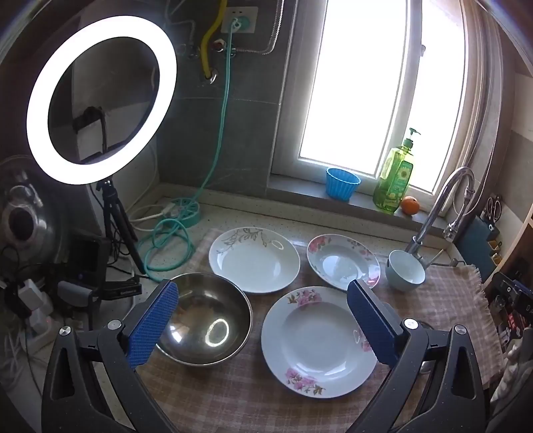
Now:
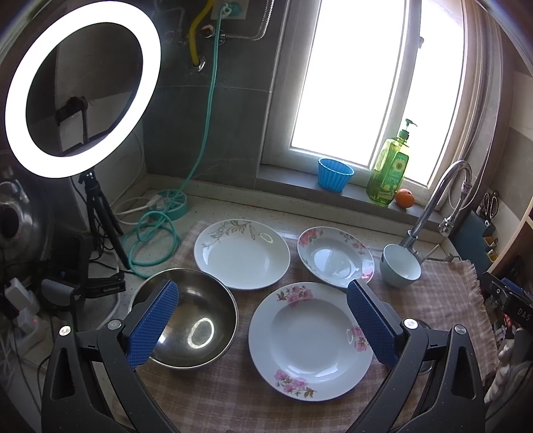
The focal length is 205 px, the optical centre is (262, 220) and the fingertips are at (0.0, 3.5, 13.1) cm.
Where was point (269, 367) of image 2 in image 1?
[280, 365]
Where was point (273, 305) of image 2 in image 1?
[284, 308]
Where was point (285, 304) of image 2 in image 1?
[296, 307]
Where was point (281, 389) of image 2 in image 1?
[291, 386]
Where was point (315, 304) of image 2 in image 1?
[324, 307]
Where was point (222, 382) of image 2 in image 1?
[235, 381]
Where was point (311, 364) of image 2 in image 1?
[321, 364]
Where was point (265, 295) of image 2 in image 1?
[276, 299]
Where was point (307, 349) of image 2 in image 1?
[316, 349]
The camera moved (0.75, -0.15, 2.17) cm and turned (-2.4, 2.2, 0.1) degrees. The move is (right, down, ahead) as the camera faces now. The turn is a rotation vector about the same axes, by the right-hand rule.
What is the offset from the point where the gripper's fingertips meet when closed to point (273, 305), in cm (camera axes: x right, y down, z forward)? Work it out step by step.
In image 1: (284, 308)
Lens distortion: small
With the camera's turn undone = (284, 308) rotated by (2.4, -2.2, -0.1) degrees = (276, 298)
Disparity in y = 298 - 305 = -7 px, too small to triangulate
Estimated depth ≈ 30.0 cm
Right of the camera ≈ 1.8 cm
Down from the camera ≈ 13.3 cm
From the fingertips = (right, down, depth) - fingertips = (1.8, 13.3, 30.0) - (0.0, 3.5, 13.1) = (1.8, 9.8, 16.9) cm
Between the fingers? no
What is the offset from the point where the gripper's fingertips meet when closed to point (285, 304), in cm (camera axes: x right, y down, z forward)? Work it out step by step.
In image 1: (296, 307)
Lens distortion: small
With the camera's turn undone = (296, 307) rotated by (2.4, -2.2, -0.1) degrees = (288, 297)
Disparity in y = 297 - 304 = -7 px, too small to triangulate
Estimated depth ≈ 30.5 cm
Right of the camera ≈ 3.7 cm
Down from the camera ≈ 13.4 cm
From the fingertips = (right, down, depth) - fingertips = (3.7, 13.4, 30.5) - (0.0, 3.5, 13.1) = (3.7, 9.9, 17.4) cm
Between the fingers? no
